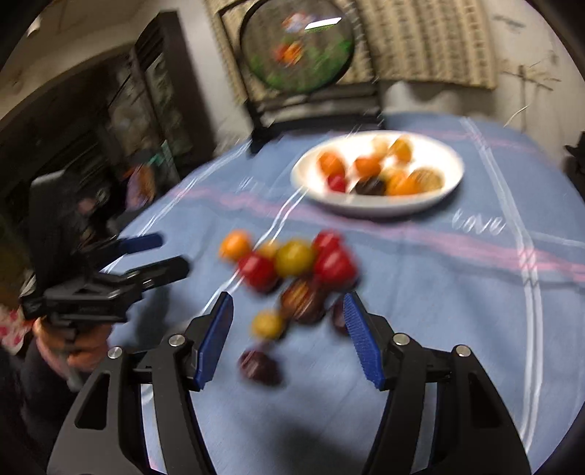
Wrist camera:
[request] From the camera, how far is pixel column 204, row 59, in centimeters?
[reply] 112.8 cm
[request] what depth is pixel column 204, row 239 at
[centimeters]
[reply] 30.4 cm
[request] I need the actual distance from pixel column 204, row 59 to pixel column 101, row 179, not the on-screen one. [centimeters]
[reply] 271.2 cm
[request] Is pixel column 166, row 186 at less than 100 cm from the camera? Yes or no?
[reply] No
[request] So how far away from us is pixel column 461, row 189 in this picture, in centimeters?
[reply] 23.5 cm
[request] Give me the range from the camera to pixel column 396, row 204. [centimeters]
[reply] 20.5 cm
